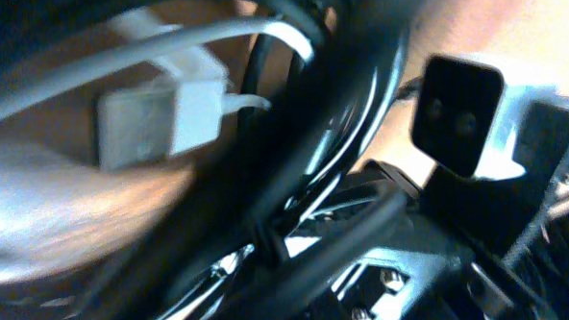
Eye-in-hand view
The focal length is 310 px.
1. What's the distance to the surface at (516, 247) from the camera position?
about 4.6 inches
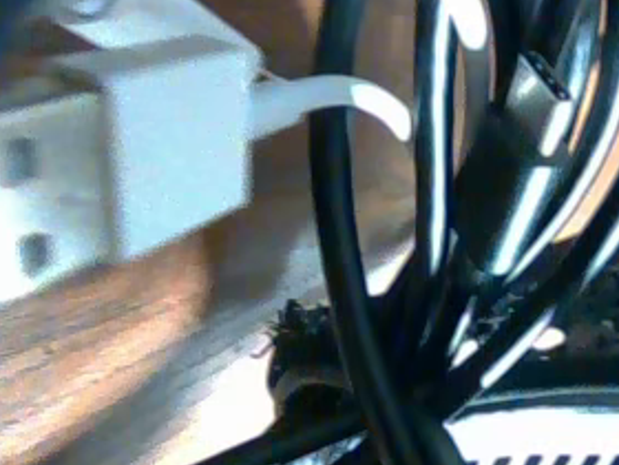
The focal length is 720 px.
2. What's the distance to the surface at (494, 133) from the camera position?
about 3.4 inches
